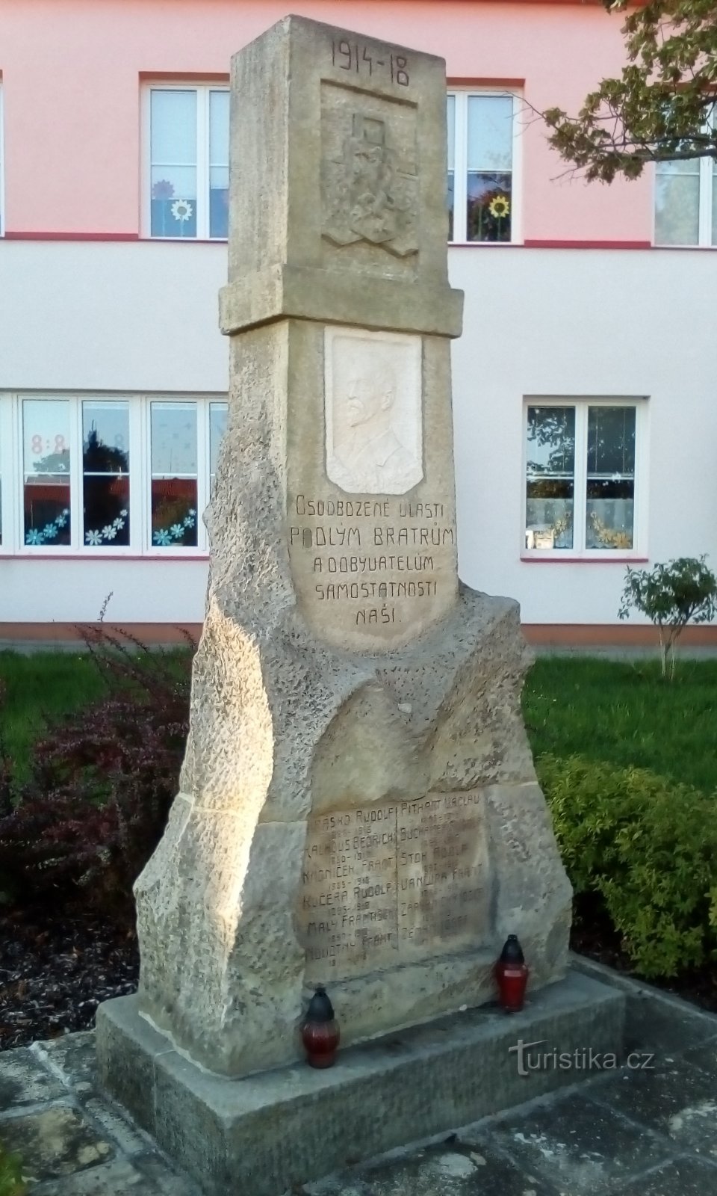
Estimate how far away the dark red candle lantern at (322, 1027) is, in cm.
288.9
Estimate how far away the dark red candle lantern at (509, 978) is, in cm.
328.5
